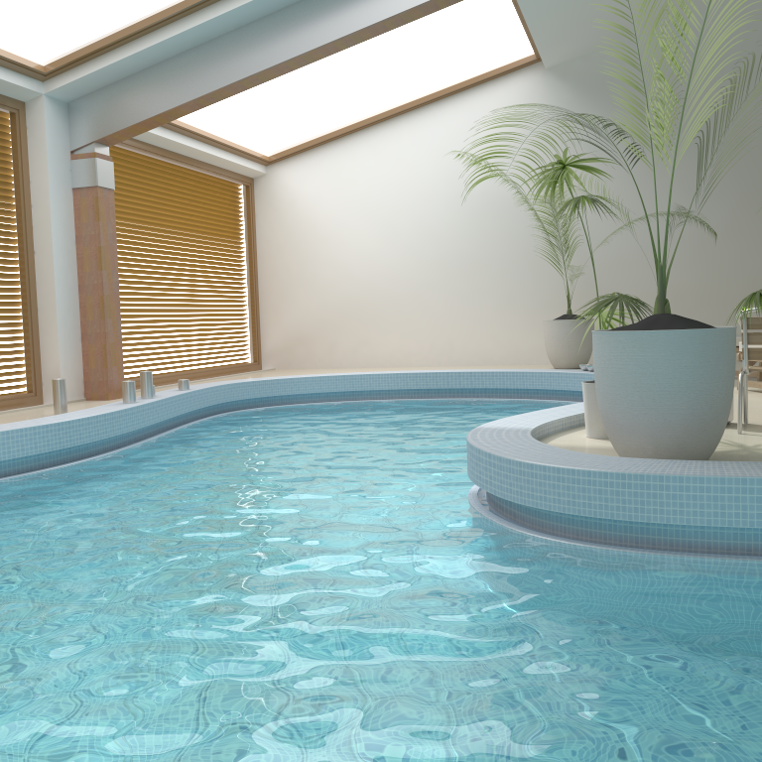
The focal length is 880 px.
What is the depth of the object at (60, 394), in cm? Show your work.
Opposite edges: (58, 378), (60, 413)
True size ≈ 30.4 cm
Size in pixels = √((60 − 58)² + (413 − 378)²) = 35 px
Depth = focal length × true size ÷ size in pixels = 880 × 30.4 ÷ 35 = 764.3 cm
